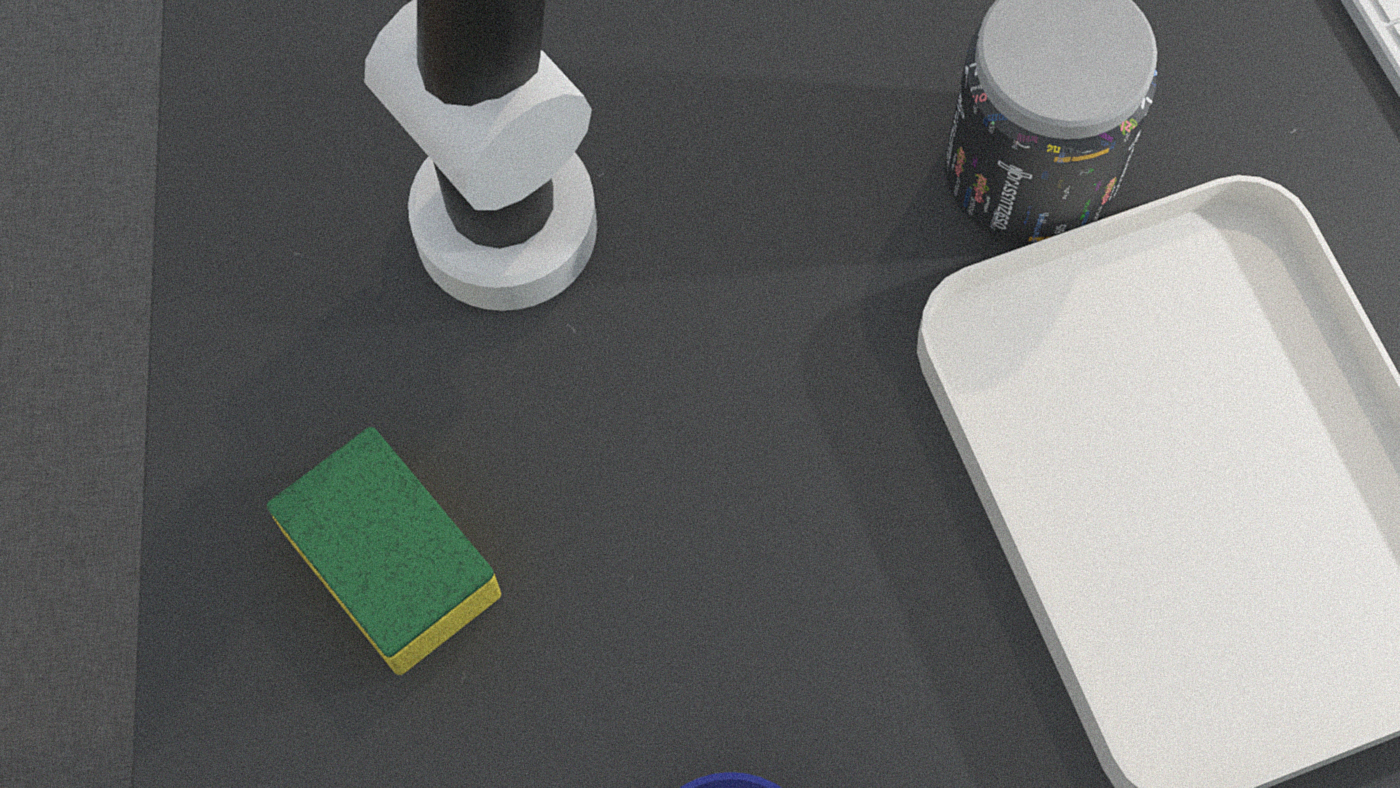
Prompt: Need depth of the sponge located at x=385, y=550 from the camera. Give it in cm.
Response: 92.1

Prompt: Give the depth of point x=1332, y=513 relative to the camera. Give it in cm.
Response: 96.0

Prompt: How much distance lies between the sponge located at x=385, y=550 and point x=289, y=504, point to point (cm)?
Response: 5.1

